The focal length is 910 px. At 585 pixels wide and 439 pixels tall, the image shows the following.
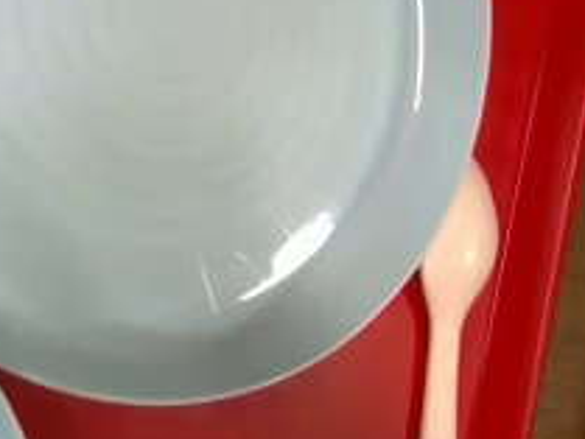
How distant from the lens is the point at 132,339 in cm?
22.4

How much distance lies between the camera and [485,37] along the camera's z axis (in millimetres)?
260

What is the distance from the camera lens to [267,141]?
9.66 inches

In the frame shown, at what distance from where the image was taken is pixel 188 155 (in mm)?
232

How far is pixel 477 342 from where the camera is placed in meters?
0.299

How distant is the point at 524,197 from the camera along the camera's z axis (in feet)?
1.006

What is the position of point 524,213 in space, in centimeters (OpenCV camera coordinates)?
(7.8, -0.1, 30.5)

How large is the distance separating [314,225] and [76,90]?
0.076 meters

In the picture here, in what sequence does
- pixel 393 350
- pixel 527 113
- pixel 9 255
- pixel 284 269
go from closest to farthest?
pixel 9 255, pixel 284 269, pixel 393 350, pixel 527 113

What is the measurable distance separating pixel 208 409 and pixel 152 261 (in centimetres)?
4.4

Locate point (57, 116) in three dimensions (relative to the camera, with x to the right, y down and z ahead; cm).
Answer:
(-5.3, -2.3, 21.1)

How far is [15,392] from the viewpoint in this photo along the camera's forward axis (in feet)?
0.683

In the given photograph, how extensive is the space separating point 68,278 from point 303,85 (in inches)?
3.28

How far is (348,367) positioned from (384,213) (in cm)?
4.7

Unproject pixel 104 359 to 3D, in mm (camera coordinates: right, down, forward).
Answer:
(-45, 34, 217)

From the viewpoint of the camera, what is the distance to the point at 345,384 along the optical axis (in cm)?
26.7

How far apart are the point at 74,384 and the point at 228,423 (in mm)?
57

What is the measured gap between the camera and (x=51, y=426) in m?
0.214

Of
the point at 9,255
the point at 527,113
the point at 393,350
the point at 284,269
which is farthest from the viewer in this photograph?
the point at 527,113

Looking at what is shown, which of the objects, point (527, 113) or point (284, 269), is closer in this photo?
point (284, 269)

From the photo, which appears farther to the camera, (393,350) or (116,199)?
(393,350)

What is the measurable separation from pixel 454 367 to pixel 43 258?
0.138 m
